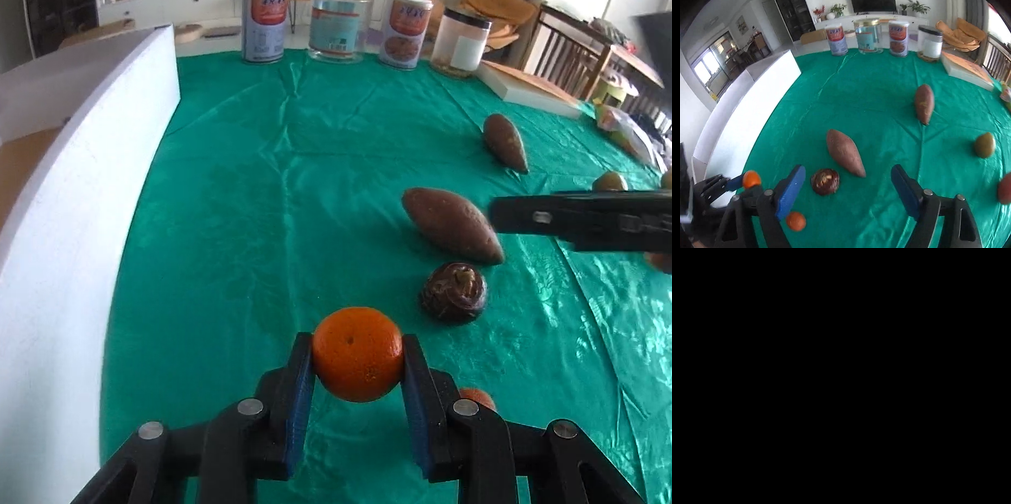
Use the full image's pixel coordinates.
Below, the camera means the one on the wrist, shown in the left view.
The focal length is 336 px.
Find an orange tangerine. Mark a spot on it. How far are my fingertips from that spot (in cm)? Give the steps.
Where the fingertips would meet: pixel (354, 344), depth ≈ 13.1 cm
Orange tangerine: pixel (358, 354), depth ≈ 10.5 cm
Ahead = object depth - fingertip depth = 10.5 - 13.1 = -2.6 cm
Right of the fingertips ≈ 0.1 cm
Down from the fingertips ≈ -0.3 cm
Total distance = √(ahead² + right² + down²) = √((-2.6)² + 0.1² + (-0.3)²) = 2.6 cm
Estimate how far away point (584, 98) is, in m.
1.564
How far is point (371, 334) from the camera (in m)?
0.110
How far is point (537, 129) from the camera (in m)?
0.431
